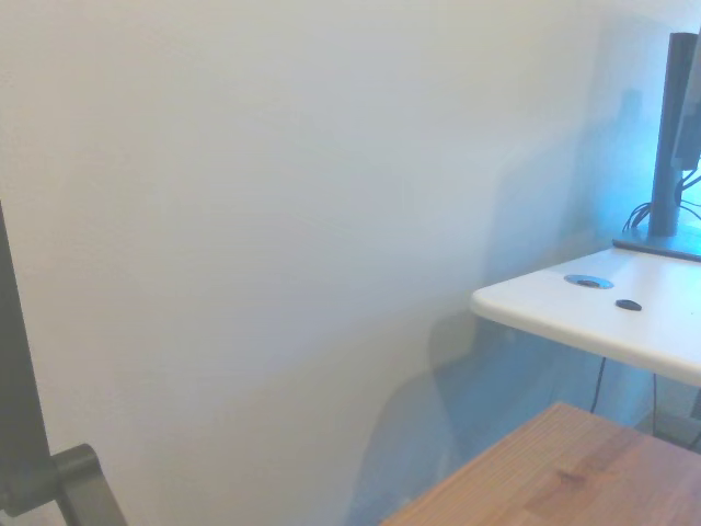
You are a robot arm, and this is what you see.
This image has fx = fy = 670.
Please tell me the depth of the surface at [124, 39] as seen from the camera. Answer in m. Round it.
0.56 meters.

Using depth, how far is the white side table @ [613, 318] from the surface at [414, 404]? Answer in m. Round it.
0.31 meters.

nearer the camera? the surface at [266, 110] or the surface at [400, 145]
The surface at [266, 110].

